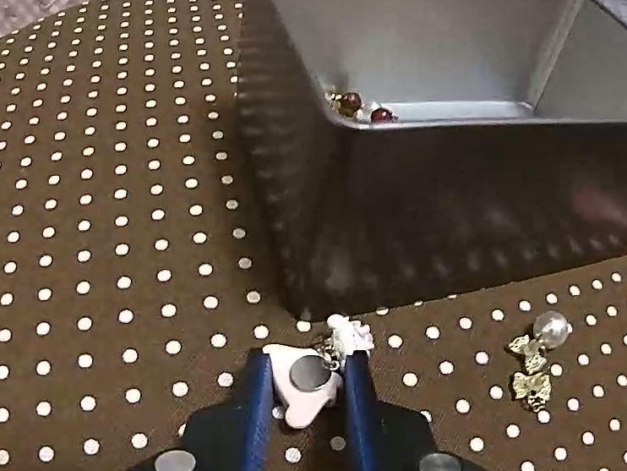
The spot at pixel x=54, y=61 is 0 millimeters above the table.
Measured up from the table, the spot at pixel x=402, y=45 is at 31 millimeters.
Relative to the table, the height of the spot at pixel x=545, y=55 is 32 millimeters.
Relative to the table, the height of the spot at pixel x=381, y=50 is 28 millimeters.
